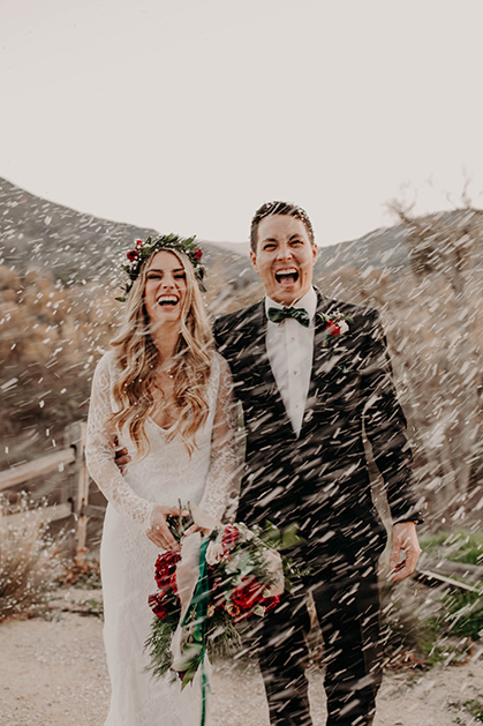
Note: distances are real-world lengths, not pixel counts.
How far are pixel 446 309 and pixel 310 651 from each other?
10.3 feet

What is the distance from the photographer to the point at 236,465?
2.16 metres

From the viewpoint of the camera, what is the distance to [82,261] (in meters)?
7.01

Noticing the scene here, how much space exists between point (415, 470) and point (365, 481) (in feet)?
11.2

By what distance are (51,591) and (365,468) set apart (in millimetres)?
3766

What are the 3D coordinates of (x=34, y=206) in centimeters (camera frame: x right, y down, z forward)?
(-291, -220, 819)

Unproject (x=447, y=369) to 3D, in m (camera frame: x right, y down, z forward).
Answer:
(1.80, 0.06, 5.07)

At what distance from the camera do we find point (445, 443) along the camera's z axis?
5.14 metres

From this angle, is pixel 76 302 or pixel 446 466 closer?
pixel 446 466

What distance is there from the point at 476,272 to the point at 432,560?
2.58 m

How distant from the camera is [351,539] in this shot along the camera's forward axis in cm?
197

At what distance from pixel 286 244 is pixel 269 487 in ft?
2.71

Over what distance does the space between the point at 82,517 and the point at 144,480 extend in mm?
3635

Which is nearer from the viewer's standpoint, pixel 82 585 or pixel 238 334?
pixel 238 334

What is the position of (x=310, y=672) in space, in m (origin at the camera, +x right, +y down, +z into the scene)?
(0.40, 1.80, 3.46)

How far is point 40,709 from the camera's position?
3332 millimetres

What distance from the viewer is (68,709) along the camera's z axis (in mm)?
3376

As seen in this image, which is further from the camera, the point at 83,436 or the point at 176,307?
the point at 83,436

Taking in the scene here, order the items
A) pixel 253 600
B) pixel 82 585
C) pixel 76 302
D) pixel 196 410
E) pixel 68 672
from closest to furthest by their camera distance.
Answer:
pixel 253 600 < pixel 196 410 < pixel 68 672 < pixel 82 585 < pixel 76 302

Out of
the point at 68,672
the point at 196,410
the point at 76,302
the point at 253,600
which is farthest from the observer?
the point at 76,302

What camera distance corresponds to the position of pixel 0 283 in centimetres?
640

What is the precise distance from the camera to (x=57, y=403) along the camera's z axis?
650 cm

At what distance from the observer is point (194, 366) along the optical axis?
212 centimetres
